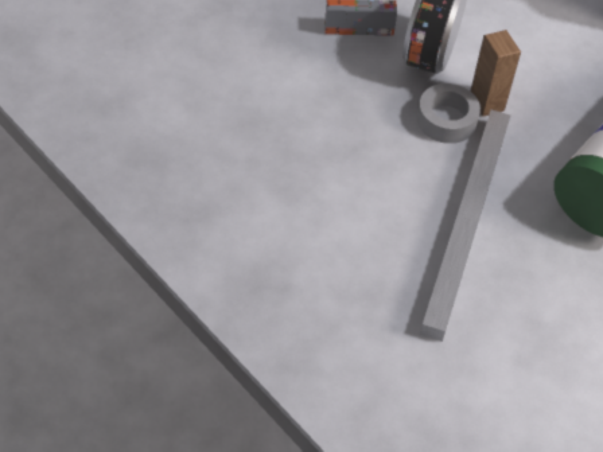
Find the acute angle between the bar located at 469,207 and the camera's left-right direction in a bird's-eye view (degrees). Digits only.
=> 71
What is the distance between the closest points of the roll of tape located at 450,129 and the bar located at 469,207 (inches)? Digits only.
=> 0.3
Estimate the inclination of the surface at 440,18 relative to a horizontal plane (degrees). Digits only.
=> 40
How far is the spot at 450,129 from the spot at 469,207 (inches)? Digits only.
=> 3.0
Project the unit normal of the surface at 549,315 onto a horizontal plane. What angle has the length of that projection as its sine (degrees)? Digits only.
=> 0
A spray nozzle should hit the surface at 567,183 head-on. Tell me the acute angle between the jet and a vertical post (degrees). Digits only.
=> 90
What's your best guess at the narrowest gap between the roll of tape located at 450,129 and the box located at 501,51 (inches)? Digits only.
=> 0.2
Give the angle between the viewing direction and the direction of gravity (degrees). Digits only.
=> 35
